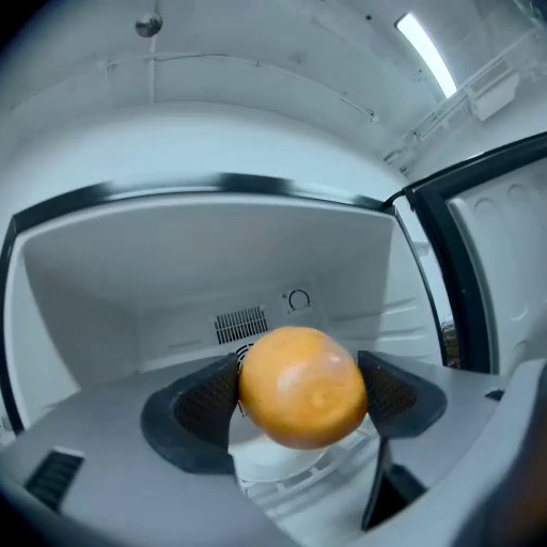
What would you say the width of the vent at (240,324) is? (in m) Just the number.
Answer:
0.051
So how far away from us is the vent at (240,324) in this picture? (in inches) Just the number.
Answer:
10.5
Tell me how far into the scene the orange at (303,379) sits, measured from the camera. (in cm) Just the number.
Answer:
6.2
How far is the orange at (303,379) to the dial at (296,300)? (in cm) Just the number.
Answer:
26.3
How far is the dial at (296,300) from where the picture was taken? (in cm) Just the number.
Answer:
32.6
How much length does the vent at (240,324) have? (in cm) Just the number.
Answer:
8.7
